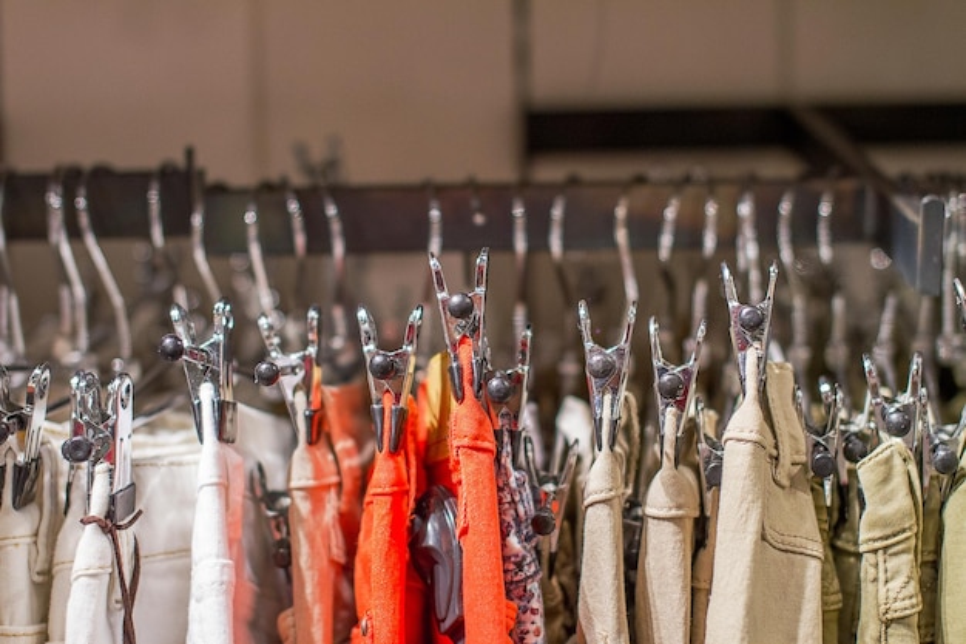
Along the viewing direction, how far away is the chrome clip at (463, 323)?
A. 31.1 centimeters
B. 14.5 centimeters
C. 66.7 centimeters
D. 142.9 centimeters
C

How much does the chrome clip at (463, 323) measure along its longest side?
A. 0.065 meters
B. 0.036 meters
A

